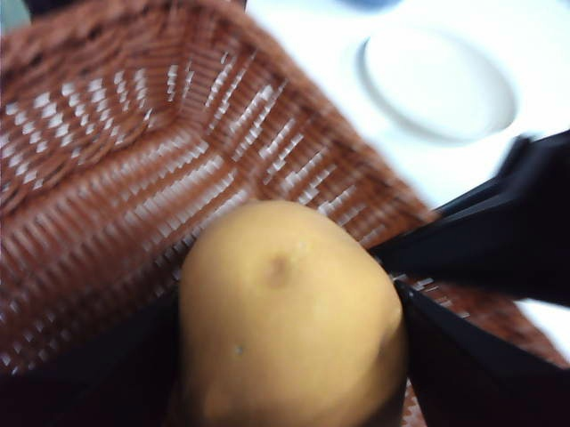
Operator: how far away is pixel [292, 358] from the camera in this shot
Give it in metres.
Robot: 0.082 metres
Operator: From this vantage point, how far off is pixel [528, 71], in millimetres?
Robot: 607 millimetres
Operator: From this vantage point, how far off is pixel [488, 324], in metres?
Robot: 0.207 metres
